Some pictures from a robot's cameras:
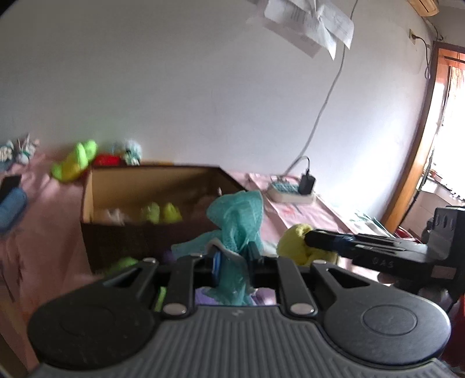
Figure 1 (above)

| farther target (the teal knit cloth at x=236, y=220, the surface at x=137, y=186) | The surface at x=137, y=186. |
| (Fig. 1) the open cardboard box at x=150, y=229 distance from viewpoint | 277 mm. |
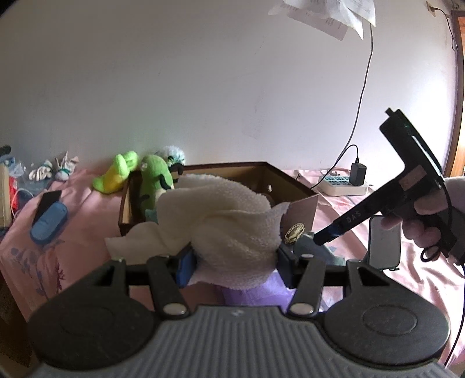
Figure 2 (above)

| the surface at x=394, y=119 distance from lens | 157 mm. |
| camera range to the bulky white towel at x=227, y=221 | 117 mm. |
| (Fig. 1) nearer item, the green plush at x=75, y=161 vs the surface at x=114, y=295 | The surface at x=114, y=295. |
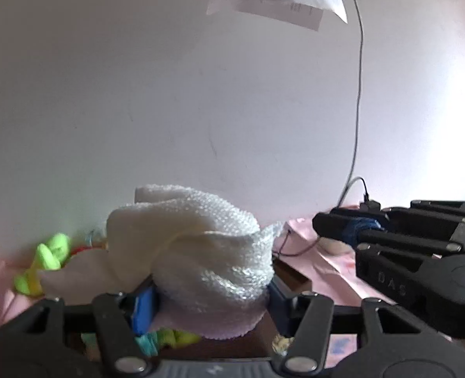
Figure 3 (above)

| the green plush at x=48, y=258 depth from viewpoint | 501 mm. |
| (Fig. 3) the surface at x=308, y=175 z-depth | 797 mm. |
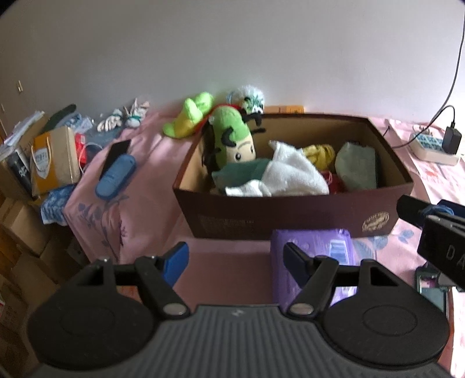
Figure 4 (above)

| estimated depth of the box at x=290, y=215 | 250 mm. |
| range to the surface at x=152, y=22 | 492 mm. |
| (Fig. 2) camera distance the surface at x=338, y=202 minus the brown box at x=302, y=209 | 241 mm. |
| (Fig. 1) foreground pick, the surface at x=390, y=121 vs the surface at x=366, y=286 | The surface at x=366, y=286. |
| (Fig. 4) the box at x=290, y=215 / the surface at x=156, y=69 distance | 677 mm. |
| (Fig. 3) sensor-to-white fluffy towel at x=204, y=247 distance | 113 mm. |
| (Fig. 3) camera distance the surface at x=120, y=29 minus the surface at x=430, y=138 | -325 mm. |
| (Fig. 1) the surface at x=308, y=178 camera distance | 683 mm. |
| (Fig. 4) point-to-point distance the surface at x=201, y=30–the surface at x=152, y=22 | 178 mm. |
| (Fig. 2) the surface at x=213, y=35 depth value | 563 mm. |
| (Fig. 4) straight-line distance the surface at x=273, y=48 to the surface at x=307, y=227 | 523 mm. |
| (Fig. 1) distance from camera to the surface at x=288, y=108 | 797 mm. |
